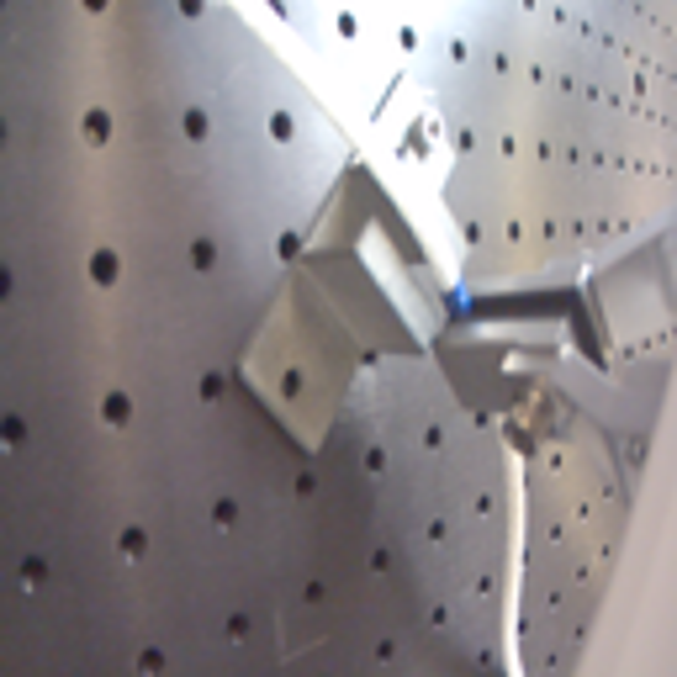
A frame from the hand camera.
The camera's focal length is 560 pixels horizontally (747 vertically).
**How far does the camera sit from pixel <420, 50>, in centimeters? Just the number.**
17.1

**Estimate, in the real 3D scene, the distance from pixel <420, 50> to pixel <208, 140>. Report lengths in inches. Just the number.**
3.1

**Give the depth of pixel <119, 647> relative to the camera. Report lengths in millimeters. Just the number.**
119

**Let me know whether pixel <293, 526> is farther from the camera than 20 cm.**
No

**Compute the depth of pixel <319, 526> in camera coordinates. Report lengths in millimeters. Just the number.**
153

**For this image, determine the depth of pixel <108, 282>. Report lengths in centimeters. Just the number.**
12.7

